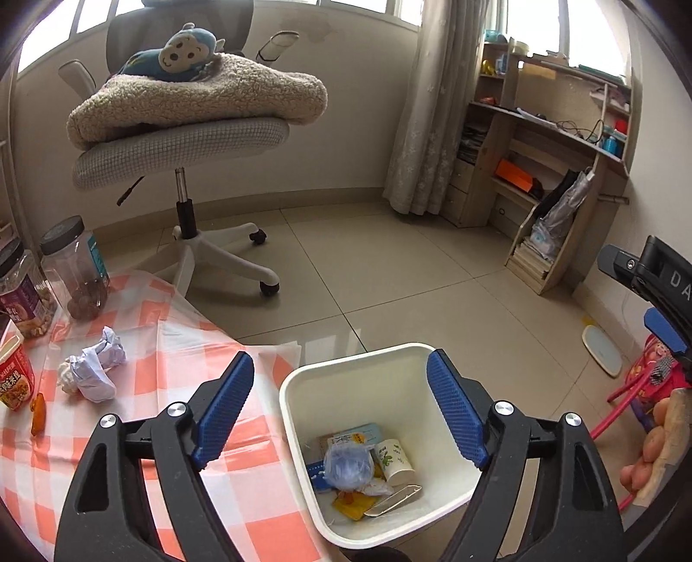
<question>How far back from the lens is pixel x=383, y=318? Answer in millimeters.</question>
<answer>780</answer>
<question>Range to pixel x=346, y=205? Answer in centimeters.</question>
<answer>139.3</answer>
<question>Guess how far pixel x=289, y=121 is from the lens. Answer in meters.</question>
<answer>0.504</answer>
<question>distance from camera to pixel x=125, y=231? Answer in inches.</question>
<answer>37.9</answer>
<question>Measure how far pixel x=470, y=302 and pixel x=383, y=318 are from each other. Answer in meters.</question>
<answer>0.357</answer>
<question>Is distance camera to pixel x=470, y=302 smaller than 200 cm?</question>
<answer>Yes</answer>
